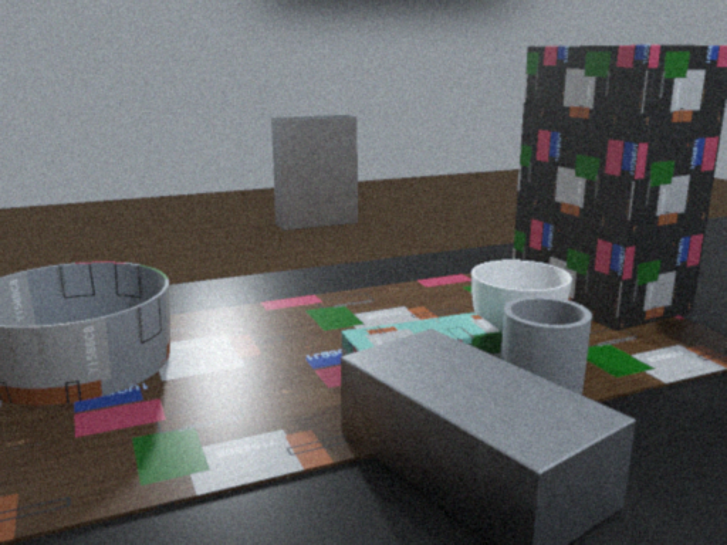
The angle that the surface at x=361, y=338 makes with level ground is 1°.
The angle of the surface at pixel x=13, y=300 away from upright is 3°.
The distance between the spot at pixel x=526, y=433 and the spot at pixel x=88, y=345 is 29 cm.
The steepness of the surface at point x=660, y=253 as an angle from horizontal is 90°.
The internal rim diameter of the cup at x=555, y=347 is 5 cm.
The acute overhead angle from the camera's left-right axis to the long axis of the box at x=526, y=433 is 53°.
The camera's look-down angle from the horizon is 18°.
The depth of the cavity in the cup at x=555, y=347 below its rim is 5 cm.
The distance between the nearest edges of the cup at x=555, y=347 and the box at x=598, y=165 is 11 cm.
